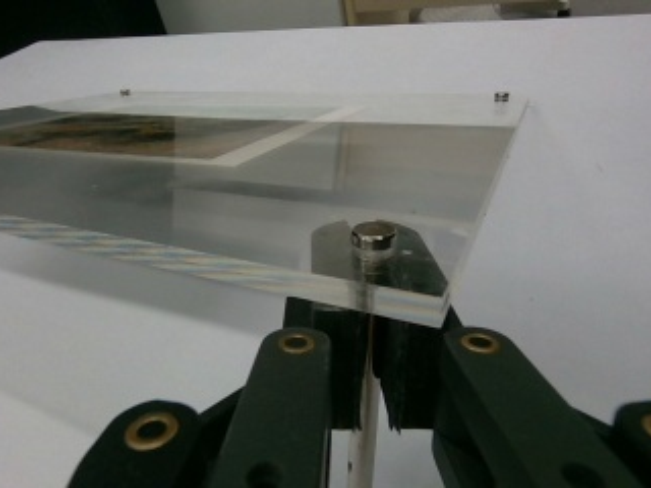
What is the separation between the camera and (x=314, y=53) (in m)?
0.390

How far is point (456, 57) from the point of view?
1.094ft

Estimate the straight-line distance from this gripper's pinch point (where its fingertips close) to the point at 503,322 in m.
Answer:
0.076

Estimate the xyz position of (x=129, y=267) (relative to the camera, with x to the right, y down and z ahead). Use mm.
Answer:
(-98, 12, 219)

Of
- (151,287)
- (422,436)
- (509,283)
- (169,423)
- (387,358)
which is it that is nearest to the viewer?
(169,423)

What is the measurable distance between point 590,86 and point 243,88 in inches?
9.86

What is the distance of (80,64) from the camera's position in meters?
0.504

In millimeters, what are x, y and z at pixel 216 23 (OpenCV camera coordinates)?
(-350, -711, 1414)

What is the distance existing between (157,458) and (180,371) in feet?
0.413

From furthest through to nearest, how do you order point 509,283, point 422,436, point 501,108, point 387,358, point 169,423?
point 501,108 > point 509,283 > point 422,436 > point 387,358 > point 169,423

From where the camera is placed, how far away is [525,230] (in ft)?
0.628

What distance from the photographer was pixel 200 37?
494mm

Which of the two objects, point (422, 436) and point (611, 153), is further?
point (611, 153)

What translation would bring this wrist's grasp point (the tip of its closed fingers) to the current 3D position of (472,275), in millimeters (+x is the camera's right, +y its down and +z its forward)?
(51, 6, 66)

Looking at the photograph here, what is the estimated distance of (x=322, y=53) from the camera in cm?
38.7

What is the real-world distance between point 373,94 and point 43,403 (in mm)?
262

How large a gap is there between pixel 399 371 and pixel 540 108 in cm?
24.0

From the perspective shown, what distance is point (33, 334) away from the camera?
19.6 centimetres

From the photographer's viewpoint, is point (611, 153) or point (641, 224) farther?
point (611, 153)

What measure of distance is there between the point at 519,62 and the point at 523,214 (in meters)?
0.168

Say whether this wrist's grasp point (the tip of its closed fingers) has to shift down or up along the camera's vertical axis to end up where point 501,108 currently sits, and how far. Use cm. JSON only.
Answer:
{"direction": "up", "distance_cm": 8.8}

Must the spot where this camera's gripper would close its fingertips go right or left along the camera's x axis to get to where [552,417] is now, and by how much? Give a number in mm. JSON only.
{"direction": "right", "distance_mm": 20}

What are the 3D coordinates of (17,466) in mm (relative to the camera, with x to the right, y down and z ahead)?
(-106, 76, 150)

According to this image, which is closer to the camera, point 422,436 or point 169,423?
point 169,423

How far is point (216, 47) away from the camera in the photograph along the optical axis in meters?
0.457

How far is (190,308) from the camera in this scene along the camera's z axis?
0.630ft

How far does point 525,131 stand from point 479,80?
0.073 meters
